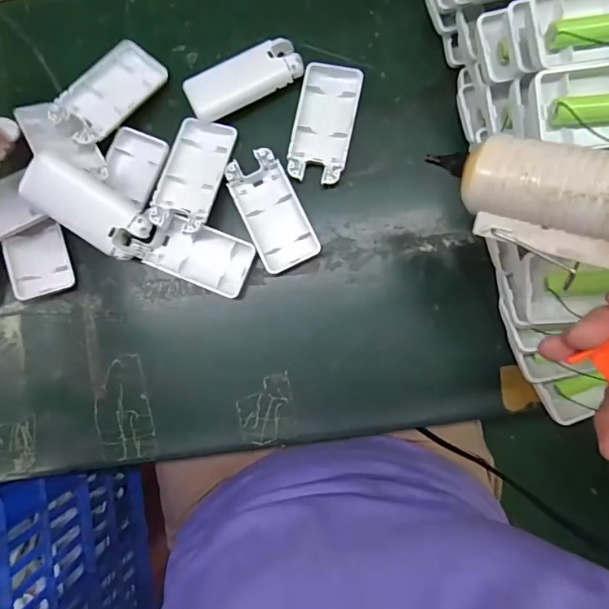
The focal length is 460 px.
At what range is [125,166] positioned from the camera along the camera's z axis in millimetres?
373

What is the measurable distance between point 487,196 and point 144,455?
31.1 centimetres

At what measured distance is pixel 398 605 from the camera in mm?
230

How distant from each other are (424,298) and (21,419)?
0.337 m

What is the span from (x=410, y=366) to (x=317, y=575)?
161 millimetres

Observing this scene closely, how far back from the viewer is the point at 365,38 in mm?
364

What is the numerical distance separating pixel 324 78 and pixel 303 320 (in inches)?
7.63

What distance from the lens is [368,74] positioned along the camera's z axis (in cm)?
36.3

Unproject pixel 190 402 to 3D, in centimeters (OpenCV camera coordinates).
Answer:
(-9.0, 7.7, 36.4)

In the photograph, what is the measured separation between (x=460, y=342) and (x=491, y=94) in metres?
0.177

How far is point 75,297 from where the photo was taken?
371 mm

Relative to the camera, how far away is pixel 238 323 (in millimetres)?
363

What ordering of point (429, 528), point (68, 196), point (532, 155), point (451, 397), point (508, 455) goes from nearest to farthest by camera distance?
point (532, 155) → point (429, 528) → point (68, 196) → point (451, 397) → point (508, 455)

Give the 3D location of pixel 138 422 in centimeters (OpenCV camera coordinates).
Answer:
(-13.1, 9.2, 36.6)

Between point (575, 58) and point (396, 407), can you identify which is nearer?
point (575, 58)

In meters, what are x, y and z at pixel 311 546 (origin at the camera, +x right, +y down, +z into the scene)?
(0.004, 0.139, 0.276)

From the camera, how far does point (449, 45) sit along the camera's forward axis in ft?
1.137

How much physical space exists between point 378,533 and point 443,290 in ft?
0.576

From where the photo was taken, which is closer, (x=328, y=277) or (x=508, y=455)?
(x=328, y=277)

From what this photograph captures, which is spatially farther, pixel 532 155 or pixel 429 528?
pixel 429 528

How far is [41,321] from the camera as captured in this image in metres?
0.373

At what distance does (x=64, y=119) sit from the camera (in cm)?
34.1

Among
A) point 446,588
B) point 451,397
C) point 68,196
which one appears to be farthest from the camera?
point 451,397
